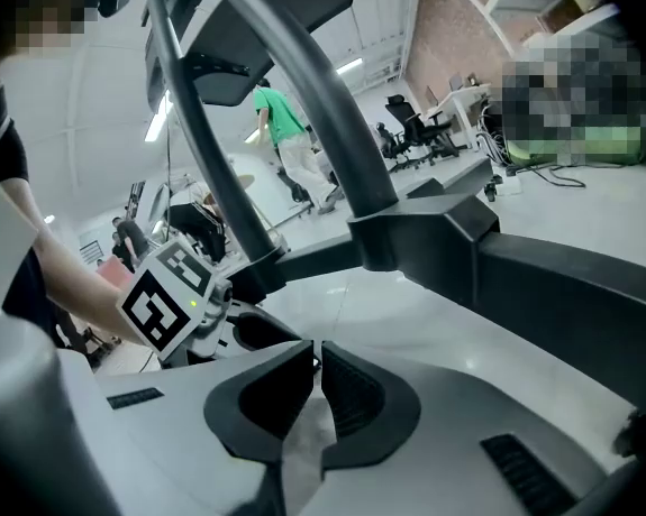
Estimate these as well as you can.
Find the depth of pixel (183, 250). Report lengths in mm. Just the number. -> 154
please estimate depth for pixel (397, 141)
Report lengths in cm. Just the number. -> 307.9
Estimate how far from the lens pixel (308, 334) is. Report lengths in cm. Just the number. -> 26.8
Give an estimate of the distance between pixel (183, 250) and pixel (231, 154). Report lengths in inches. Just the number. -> 197.2
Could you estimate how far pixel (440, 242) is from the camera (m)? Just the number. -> 0.095
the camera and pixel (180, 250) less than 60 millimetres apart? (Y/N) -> N
